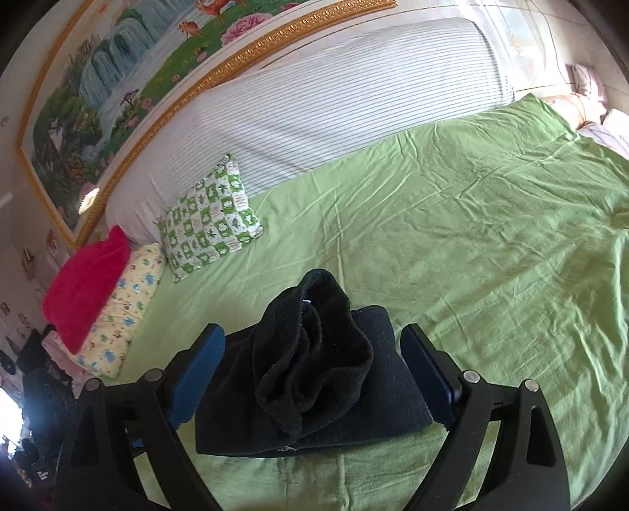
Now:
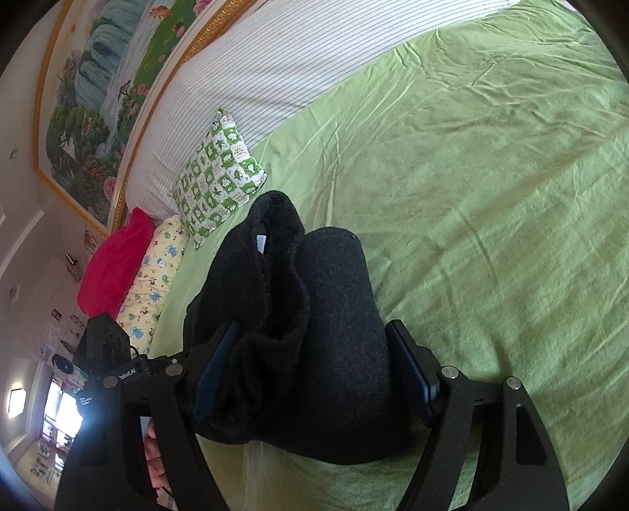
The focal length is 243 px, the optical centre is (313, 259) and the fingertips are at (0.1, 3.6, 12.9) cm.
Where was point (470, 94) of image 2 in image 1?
[458, 207]
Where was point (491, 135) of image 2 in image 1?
[468, 247]
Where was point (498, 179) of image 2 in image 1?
[469, 281]
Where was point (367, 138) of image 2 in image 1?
[370, 222]
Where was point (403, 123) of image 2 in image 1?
[403, 219]
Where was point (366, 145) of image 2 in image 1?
[370, 230]
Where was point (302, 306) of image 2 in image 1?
[367, 354]
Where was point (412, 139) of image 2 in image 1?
[411, 237]
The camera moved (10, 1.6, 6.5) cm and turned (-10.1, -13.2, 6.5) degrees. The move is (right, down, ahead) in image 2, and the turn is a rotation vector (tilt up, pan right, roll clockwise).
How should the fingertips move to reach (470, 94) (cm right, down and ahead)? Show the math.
Match in image 1: (458, 207)
Lens distortion: too large to triangulate
Depth ≈ 16.3 cm
Right of the camera ≈ 16.1 cm
Down from the camera ≈ -16.8 cm
From the fingertips = (right, down, depth) - fingertips = (16.1, -16.8, 16.3) - (0.1, 3.6, 12.9) = (16.0, -20.4, 3.4) cm
Between the fingers? no
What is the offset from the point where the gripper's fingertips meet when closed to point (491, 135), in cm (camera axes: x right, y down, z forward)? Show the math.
Match in image 1: (468, 247)
Lens distortion: too large to triangulate
Depth ≈ 12.8 cm
Right of the camera ≈ 13.6 cm
Down from the camera ≈ -9.5 cm
From the fingertips = (right, down, depth) - fingertips = (13.6, -9.5, 12.8) - (0.1, 3.6, 12.9) = (13.5, -13.1, -0.1) cm
Between the fingers? no
